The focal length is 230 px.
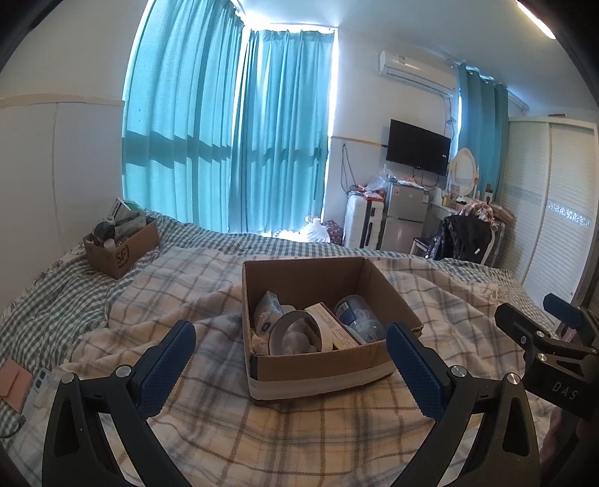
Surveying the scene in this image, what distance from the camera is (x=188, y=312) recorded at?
0.35 m

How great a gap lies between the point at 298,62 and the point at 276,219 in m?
1.77

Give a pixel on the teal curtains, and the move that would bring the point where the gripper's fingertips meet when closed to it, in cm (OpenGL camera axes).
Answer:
(228, 131), offset (-57.1, 119.1, -172.8)

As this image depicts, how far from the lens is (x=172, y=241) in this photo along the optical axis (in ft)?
2.10

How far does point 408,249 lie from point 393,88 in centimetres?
166.4

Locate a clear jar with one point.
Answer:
(356,313)

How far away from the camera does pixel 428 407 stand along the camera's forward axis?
6.2 cm

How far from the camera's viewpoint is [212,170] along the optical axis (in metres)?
1.66

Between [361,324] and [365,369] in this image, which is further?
[361,324]

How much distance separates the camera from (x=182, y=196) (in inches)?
50.45

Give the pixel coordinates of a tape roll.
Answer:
[296,332]

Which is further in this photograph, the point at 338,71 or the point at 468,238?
the point at 338,71

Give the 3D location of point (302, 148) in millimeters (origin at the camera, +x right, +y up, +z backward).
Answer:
(122, 1105, -2176)

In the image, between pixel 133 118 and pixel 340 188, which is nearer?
pixel 133 118

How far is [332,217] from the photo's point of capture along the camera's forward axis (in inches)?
91.82

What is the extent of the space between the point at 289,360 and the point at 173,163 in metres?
1.25

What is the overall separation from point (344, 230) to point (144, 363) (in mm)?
2225

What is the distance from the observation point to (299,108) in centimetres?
199.4

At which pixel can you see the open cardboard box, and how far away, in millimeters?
[318, 369], 221 millimeters

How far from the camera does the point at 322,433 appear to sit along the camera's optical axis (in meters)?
0.22

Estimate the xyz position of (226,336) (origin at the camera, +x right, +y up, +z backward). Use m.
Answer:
(-0.099, -0.123, -0.332)
